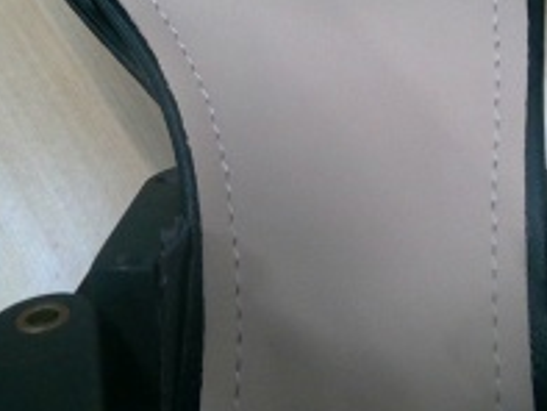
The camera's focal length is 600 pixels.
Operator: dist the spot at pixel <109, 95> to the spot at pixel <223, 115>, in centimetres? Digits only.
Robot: 11.4
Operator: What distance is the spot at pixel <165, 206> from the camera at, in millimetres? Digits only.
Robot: 86
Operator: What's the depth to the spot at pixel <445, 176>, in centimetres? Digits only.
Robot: 7.7
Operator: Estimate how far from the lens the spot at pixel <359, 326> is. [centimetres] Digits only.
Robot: 7.7
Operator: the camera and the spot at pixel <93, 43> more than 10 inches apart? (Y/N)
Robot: N
